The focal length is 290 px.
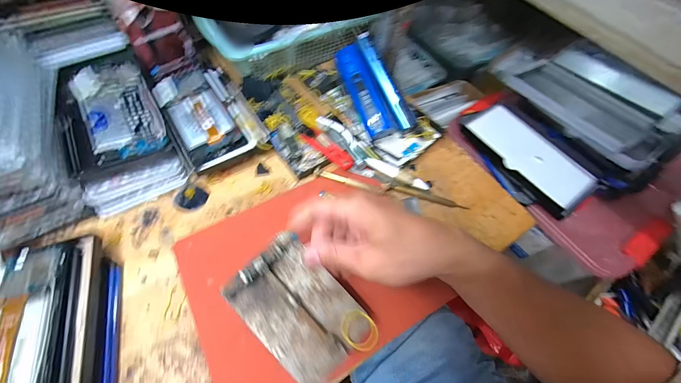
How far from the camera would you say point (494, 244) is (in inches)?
13.97

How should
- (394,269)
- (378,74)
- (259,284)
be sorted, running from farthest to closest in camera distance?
(378,74) → (259,284) → (394,269)

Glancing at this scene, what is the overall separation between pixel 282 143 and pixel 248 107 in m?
0.066

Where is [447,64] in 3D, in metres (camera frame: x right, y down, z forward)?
(0.236, -0.280, 0.648)

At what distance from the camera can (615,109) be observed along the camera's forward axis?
0.407 meters

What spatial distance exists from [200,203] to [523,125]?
1.563 ft

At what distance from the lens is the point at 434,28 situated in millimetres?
665

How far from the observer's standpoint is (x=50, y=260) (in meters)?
0.280

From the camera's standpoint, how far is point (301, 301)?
26.2cm

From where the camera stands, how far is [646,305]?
457mm

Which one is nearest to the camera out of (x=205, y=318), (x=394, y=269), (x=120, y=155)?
(x=394, y=269)

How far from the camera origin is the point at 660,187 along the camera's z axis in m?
0.447

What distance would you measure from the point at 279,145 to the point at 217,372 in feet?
0.877

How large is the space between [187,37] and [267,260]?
0.342 meters

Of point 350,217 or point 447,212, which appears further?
point 447,212

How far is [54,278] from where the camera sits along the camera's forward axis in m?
0.271

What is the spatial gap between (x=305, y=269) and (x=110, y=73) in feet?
1.172

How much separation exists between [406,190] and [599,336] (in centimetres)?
22.4

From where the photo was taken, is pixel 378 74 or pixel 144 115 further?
pixel 378 74

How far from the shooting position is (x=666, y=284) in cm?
43.2

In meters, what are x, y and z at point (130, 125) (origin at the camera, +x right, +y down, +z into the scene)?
(-0.246, -0.077, 0.343)

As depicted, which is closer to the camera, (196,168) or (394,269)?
(394,269)

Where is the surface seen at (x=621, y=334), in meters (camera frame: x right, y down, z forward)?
(0.241, 0.122, 0.251)
